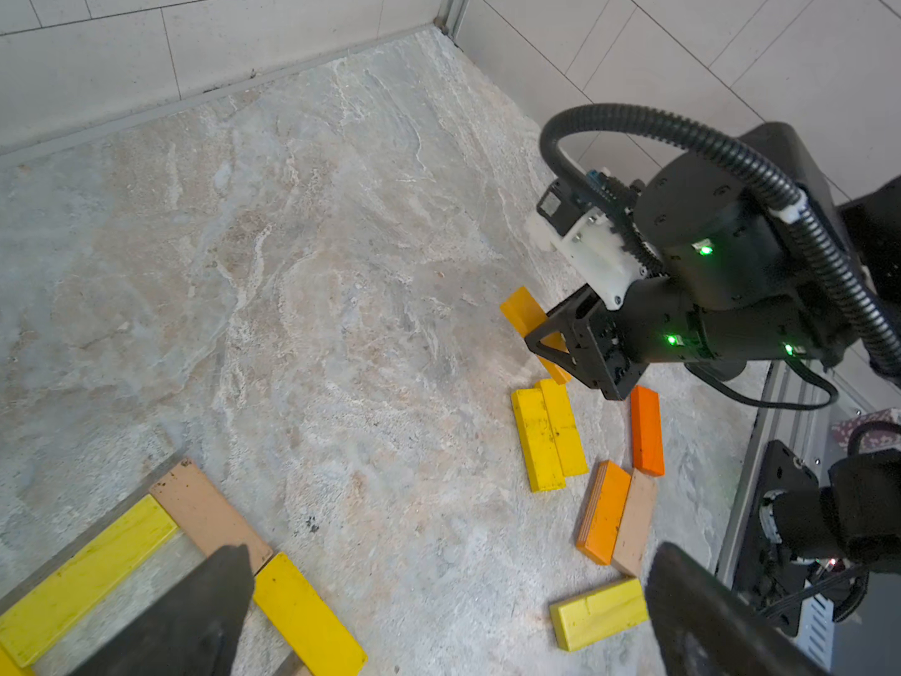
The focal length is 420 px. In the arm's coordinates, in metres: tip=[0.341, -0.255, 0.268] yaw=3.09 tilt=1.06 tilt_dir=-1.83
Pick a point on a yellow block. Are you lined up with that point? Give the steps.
Yellow block: at (65, 596)
Spot straight below the gripper: (328, 582)
Gap right in the picture ≈ -0.149 m
Gap up in the picture ≈ -0.009 m
Picture right, in the arm's axes = (cos(yaw), sin(yaw)) = (cos(3.09), sin(3.09)) = (-0.999, 0.052)
Picture up, in the arm's axes = (-sin(yaw), cos(yaw)) = (-0.052, -0.999)
Move = gap right · picture right + gap up · picture up = -0.149 · (-0.999, 0.052) + (-0.009) · (-0.052, -0.999) = (0.149, 0.001) m
Goal = tip + move = (0.341, -0.255) + (0.149, 0.001) = (0.490, -0.254) m
Length of the move = √(0.149² + 0.001²) = 0.149 m
Lined up (within 0.02 m)? 0.149 ≥ 0.02, so no
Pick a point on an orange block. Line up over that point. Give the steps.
Orange block: at (647, 412)
Spot straight below the gripper: (328, 582)
Gap right in the picture ≈ 0.321 m
Gap up in the picture ≈ 0.152 m
Picture right, in the arm's axes = (cos(yaw), sin(yaw)) = (cos(3.09), sin(3.09)) = (-0.999, 0.052)
Picture up, in the arm's axes = (-sin(yaw), cos(yaw)) = (-0.052, -0.999)
Move = gap right · picture right + gap up · picture up = 0.321 · (-0.999, 0.052) + 0.152 · (-0.052, -0.999) = (-0.329, -0.135) m
Goal = tip + move = (0.341, -0.255) + (-0.329, -0.135) = (0.012, -0.390) m
Length of the move = √((-0.329)² + (-0.135)²) = 0.356 m
Already lined up (within 0.02 m)? 0.356 ≥ 0.02, so no
